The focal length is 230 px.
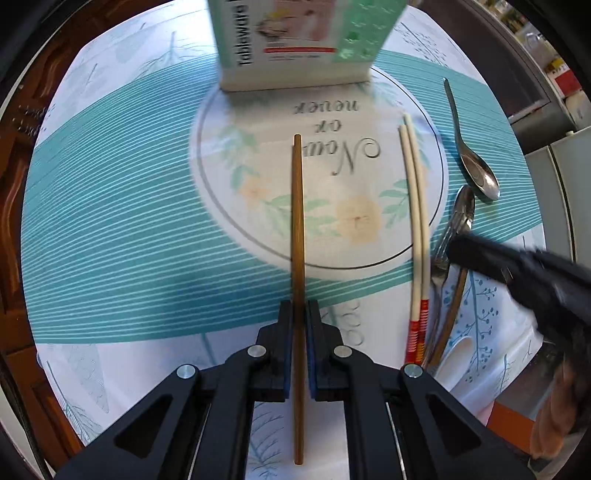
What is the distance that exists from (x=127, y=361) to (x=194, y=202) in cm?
12.9

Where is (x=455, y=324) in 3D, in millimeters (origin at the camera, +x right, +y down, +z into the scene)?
(136, 62, 149)

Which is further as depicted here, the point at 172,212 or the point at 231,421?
the point at 172,212

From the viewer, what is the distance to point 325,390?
6.7cm

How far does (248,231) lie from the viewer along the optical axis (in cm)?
13.6

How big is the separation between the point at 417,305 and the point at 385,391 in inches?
3.84

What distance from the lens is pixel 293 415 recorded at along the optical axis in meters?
0.131

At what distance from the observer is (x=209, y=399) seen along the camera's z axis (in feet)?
0.209

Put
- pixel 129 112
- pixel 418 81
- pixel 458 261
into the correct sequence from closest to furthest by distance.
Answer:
pixel 458 261 → pixel 129 112 → pixel 418 81

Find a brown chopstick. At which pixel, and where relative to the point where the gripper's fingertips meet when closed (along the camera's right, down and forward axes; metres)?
[297, 222], offset (0.002, -0.052, 0.008)

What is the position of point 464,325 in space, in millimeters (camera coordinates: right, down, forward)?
(149, 65, 150)

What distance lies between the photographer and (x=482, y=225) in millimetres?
159

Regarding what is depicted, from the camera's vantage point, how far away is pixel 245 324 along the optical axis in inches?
5.20

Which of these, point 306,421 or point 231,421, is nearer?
point 231,421

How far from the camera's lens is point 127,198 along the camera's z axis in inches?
5.02

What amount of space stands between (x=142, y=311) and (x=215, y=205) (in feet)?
0.289

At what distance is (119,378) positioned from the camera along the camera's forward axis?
117mm

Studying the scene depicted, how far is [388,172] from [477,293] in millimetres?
136
